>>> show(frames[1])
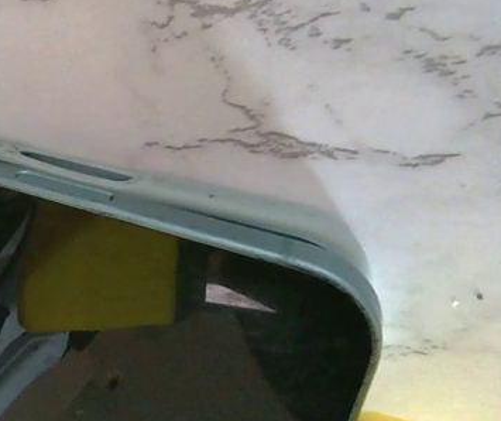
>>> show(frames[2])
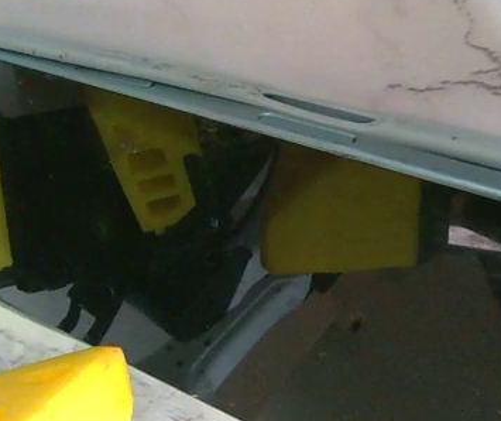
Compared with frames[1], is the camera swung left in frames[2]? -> yes
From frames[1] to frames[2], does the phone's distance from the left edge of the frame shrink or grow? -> grow
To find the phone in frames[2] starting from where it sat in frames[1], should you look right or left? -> right
